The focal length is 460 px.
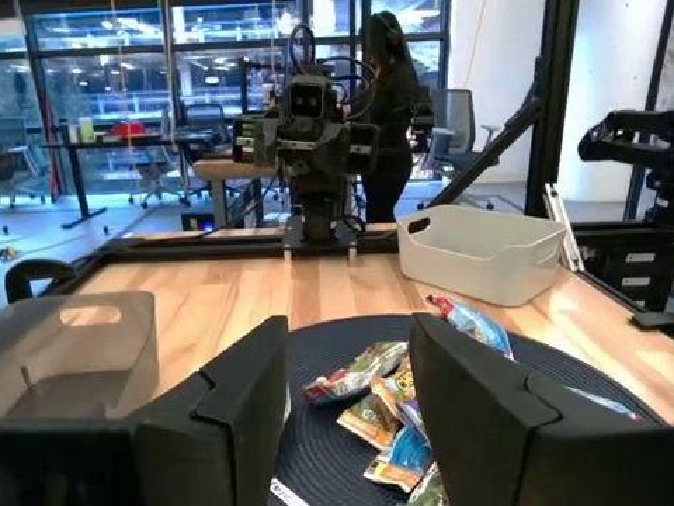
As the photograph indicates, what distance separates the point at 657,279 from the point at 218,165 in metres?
1.602

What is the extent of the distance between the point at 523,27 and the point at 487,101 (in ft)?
2.202

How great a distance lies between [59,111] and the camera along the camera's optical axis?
4.112m

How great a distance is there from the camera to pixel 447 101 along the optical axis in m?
3.681

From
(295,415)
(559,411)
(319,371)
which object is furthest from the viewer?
(319,371)

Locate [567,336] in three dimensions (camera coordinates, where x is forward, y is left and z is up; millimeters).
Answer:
(498, -246, -90)

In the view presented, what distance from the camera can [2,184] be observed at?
4217 millimetres

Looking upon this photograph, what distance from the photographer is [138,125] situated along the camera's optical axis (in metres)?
4.032

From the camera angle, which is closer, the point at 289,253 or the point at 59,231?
the point at 289,253

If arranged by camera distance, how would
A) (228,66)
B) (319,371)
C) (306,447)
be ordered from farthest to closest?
(228,66) → (319,371) → (306,447)

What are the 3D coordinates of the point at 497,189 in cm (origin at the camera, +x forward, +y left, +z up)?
(373.1, -128.1, 51.1)

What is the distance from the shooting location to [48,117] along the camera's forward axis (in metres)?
4.123

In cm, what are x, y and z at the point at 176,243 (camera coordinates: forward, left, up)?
(79.9, 28.9, 1.6)

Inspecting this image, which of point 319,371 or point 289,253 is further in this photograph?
point 289,253

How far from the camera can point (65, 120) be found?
159.07 inches

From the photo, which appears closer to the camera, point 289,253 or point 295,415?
point 295,415

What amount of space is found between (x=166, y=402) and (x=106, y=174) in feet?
15.368

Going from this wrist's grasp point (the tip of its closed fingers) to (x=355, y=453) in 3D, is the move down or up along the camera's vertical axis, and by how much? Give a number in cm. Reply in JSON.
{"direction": "down", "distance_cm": 12.6}

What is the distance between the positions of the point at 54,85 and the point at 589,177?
4.766m

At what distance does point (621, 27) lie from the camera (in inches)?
131.40

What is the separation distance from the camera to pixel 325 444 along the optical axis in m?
0.342

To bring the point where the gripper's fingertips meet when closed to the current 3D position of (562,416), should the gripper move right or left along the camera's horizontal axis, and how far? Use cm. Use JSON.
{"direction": "right", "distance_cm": 2.6}

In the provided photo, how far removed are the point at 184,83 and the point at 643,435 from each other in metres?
4.533

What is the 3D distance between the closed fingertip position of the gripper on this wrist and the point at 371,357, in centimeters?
31.0

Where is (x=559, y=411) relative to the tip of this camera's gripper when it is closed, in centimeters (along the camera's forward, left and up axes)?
(-4.7, -2.7, -0.1)

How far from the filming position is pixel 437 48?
13.575 ft

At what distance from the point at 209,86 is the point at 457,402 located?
442.1cm
